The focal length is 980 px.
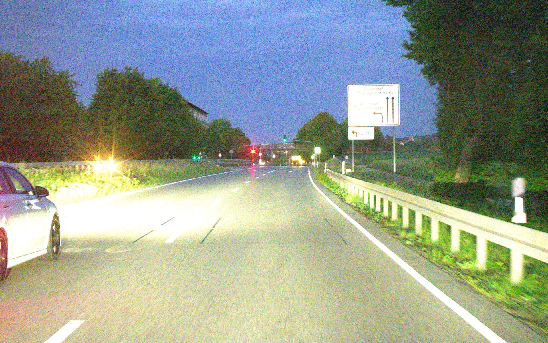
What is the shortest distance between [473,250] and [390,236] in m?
2.84

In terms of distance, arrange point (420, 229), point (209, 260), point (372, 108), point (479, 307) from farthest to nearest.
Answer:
1. point (372, 108)
2. point (420, 229)
3. point (209, 260)
4. point (479, 307)

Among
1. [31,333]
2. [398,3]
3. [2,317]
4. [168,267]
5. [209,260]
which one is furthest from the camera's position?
[398,3]

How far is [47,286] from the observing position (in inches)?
436

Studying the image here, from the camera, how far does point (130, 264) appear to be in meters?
13.1

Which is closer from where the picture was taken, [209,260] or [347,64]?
[209,260]

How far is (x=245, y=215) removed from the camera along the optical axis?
77.0 feet

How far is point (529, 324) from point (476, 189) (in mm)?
19373

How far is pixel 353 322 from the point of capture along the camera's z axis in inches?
346

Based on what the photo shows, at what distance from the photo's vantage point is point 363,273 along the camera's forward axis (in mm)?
12381

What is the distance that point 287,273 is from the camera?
486 inches

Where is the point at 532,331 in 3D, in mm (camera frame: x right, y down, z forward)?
(2267, 1415, 8512)

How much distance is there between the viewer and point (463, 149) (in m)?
28.1

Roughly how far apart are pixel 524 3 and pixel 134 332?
1546 cm

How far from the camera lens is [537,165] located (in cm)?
2199

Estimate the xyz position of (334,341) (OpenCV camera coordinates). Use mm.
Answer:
(506, 1405, 7967)

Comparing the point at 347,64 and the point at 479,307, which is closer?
the point at 479,307

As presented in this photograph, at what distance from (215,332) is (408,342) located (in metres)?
1.63

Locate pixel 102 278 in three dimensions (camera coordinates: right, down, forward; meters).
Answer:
(-2.04, 1.32, 11.79)

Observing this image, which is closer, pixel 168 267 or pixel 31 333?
pixel 31 333

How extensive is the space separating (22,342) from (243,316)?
2209mm

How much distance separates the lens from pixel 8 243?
10.7m

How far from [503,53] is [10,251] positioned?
18663 millimetres
